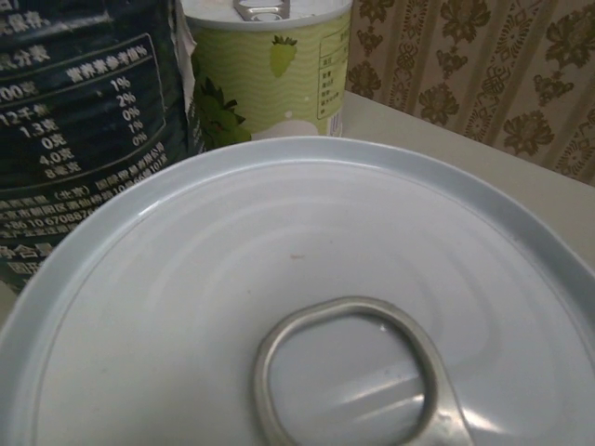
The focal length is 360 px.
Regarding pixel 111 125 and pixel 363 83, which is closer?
pixel 111 125

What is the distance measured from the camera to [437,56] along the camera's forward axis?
1.810ft

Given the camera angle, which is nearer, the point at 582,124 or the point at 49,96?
the point at 49,96

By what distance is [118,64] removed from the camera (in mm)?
71

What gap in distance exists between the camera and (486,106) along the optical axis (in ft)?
1.803

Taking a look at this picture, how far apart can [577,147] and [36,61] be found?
2.058 feet

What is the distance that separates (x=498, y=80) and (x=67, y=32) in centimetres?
58.8

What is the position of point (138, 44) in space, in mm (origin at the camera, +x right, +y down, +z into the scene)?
(-33, -37, 73)

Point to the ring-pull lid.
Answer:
(307, 303)

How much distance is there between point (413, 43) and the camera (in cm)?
56.3

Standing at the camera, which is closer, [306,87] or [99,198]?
[99,198]

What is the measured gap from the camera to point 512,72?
0.503 m

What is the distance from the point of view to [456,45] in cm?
52.6

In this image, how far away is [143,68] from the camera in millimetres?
76

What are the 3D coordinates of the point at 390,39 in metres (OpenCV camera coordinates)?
(0.146, -0.298, 0.581)

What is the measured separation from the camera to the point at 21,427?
0.190 ft

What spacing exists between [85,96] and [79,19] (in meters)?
0.013

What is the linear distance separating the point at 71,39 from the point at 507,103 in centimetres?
59.8
